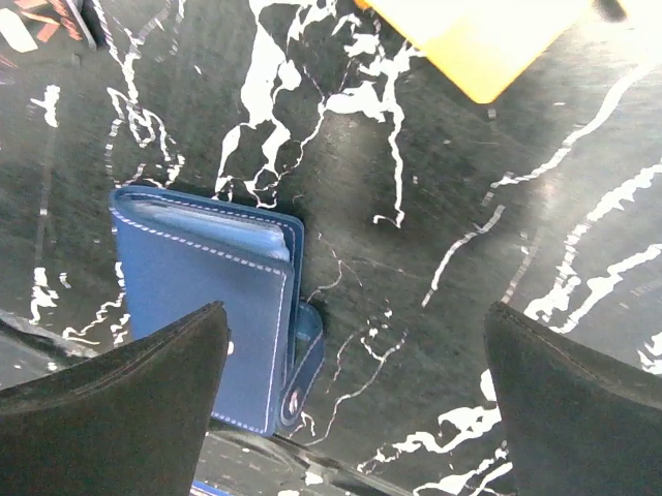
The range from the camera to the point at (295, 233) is 17.3 centimeters.
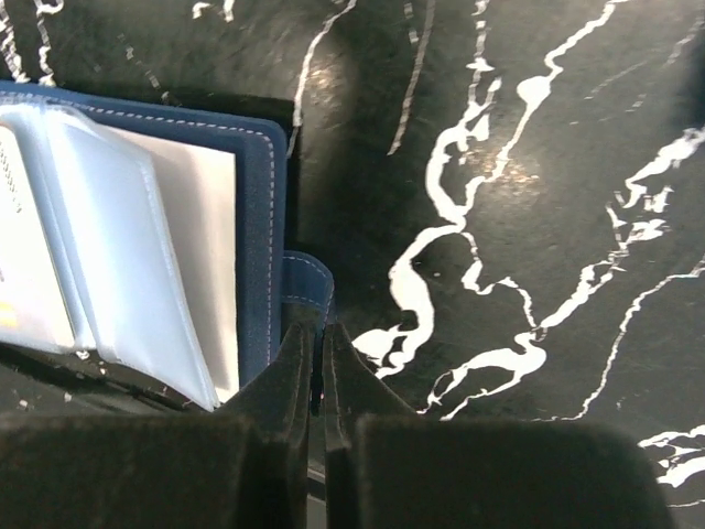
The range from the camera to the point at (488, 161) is 13.4 centimeters.
